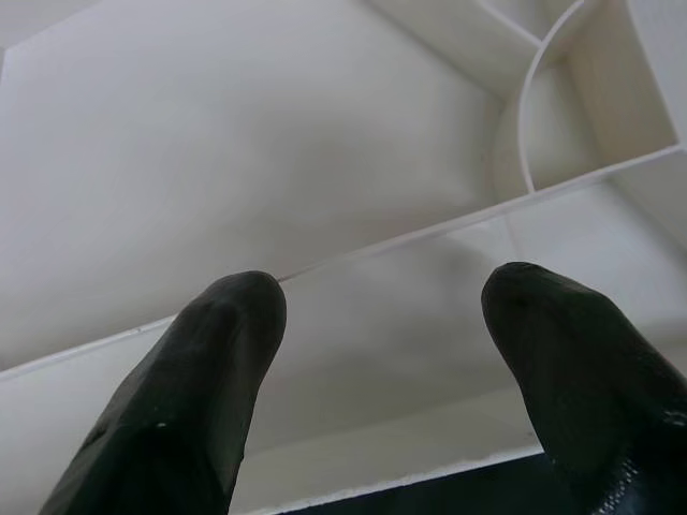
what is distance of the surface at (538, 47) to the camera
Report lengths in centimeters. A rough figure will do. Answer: About 11 cm.
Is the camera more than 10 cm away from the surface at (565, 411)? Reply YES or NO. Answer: NO.
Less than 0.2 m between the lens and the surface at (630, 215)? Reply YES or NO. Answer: YES.
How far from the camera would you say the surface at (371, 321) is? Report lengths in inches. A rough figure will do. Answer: About 5 in.
